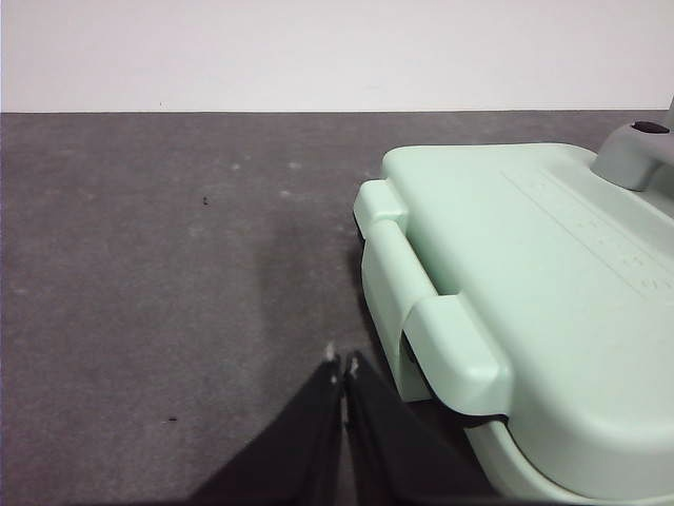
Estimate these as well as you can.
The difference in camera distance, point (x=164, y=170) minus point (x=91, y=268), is 14.3cm.
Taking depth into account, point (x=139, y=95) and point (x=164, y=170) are 19.4cm apart.
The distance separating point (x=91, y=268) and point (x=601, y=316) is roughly 32.7cm.
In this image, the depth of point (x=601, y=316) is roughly 19.2cm.
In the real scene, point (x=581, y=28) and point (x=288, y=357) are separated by 69.9cm, point to point.
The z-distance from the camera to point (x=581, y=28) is 71.4cm.
